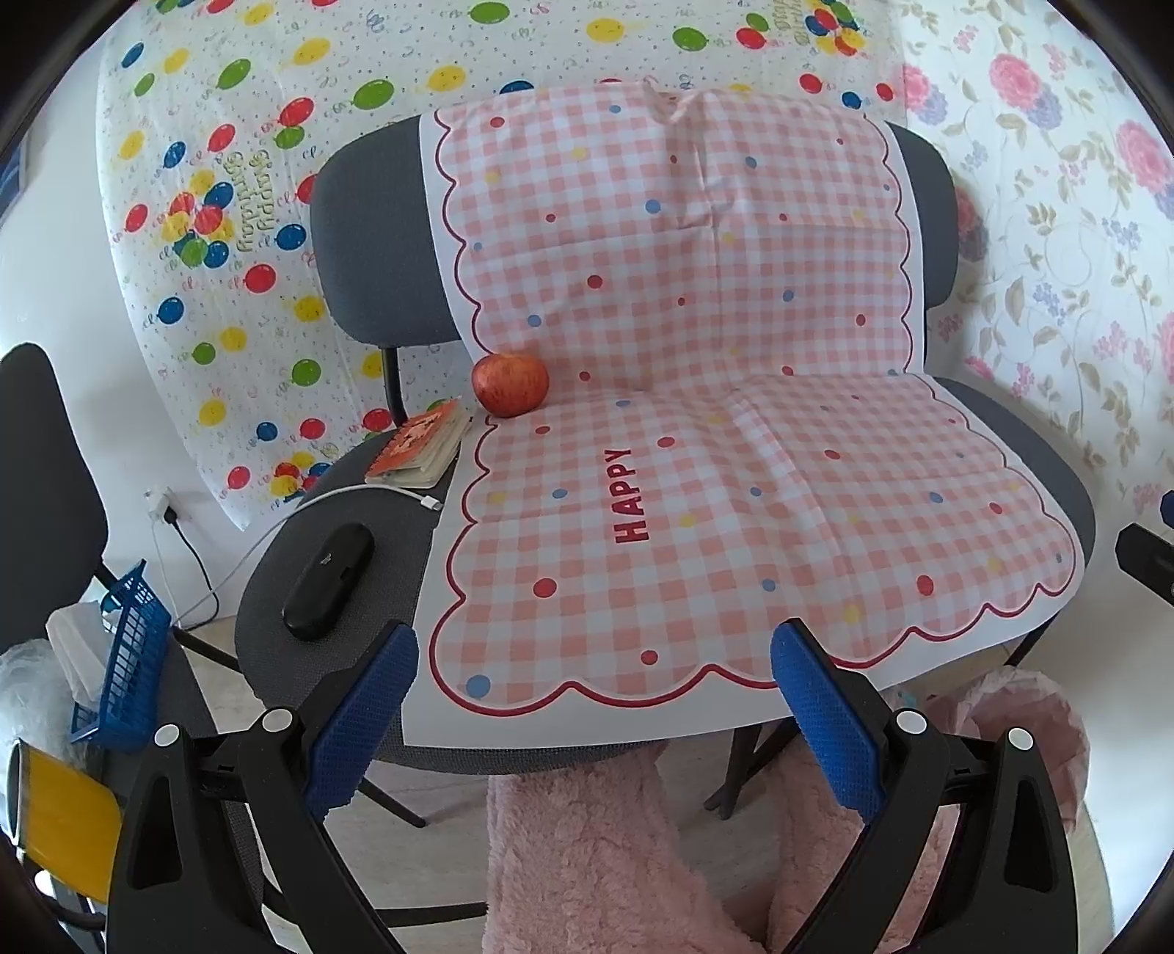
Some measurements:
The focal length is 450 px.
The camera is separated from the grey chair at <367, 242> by 15.2 in.
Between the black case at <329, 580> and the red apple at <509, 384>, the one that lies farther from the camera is the red apple.
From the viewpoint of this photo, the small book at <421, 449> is 15.2 in away.
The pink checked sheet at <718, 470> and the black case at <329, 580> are 11.8 in apart.
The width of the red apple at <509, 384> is 3.3 in.
